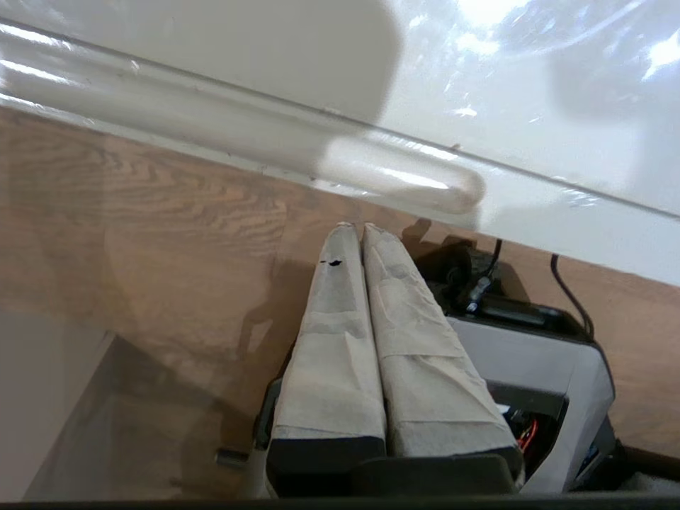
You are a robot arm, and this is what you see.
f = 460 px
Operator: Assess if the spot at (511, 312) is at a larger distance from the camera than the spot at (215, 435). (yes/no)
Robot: No.
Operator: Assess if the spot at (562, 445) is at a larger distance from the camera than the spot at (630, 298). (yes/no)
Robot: No.
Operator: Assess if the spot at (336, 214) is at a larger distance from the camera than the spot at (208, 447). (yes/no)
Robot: No.
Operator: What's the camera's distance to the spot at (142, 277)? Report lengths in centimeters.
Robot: 84.0 cm.
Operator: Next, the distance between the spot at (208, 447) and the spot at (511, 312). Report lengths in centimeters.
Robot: 80.5 cm.
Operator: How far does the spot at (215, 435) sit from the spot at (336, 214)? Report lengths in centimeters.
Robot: 63.2 cm.
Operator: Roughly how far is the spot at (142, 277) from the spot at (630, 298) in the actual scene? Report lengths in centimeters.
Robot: 93.0 cm.
